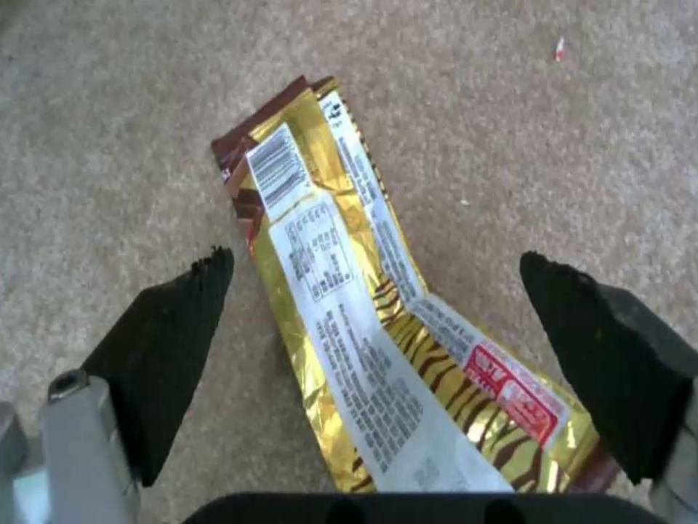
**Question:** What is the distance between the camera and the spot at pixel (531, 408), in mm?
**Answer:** Roughly 134 mm from the viewpoint.

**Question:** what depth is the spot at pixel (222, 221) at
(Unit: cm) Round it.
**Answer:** Roughly 19 cm from the viewpoint.

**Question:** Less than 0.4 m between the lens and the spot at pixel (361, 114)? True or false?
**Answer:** true

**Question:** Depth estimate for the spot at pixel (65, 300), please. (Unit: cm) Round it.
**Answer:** Close to 18 cm.

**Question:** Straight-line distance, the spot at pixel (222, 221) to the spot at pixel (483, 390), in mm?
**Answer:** About 142 mm.

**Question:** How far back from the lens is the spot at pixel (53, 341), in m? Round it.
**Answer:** About 0.17 m from the camera.

